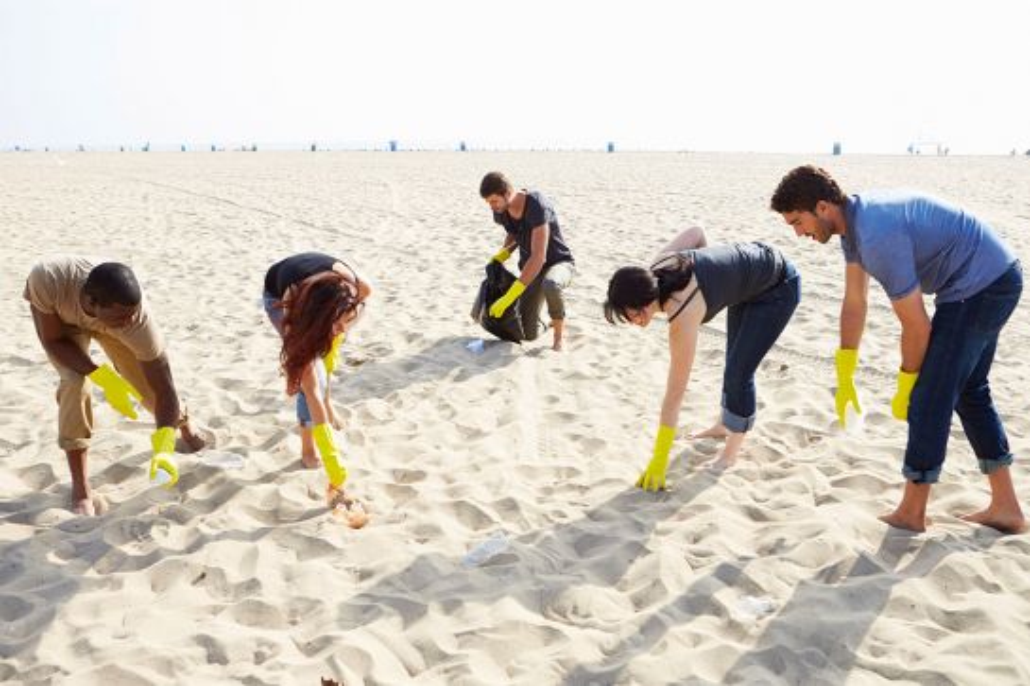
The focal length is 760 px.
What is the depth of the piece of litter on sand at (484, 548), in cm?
304.5
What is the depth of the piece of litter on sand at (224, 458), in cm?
382.6
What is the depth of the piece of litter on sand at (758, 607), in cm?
267.0
